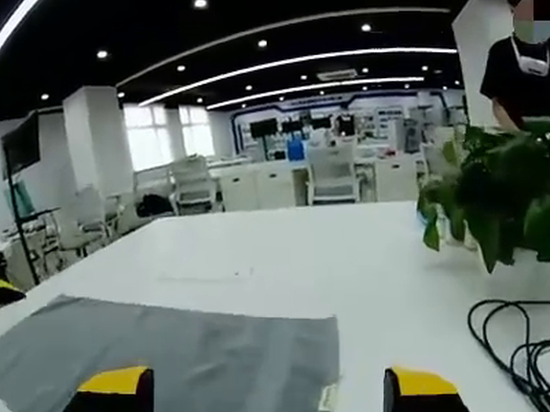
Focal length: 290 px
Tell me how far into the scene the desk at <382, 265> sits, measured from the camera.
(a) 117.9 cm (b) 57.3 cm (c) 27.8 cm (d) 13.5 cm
b

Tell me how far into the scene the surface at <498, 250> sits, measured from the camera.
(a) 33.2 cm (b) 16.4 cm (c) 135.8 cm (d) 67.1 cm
a

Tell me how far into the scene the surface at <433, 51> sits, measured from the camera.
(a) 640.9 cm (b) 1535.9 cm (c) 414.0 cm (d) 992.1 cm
c

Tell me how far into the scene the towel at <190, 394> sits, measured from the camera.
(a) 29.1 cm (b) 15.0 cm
a

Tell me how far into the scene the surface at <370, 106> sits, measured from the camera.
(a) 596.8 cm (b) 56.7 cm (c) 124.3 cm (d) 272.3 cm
a

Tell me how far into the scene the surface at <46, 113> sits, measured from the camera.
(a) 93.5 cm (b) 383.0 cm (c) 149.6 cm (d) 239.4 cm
b

